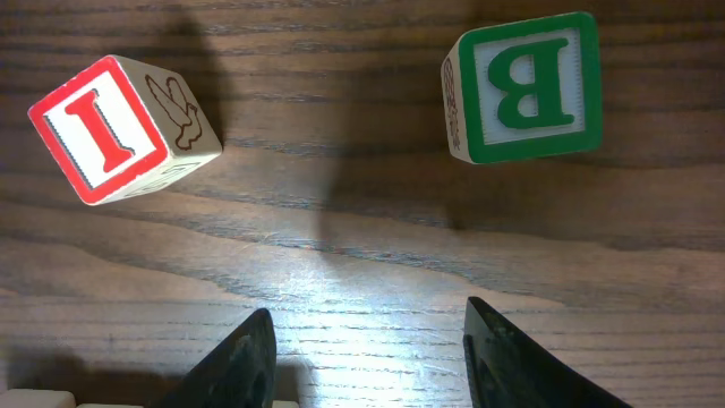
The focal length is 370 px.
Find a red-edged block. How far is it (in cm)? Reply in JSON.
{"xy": [121, 124], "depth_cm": 9.3}
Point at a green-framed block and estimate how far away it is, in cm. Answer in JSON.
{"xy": [519, 69], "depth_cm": 8.3}
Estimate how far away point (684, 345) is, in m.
0.120
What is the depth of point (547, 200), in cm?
11.6
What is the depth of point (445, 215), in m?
0.120
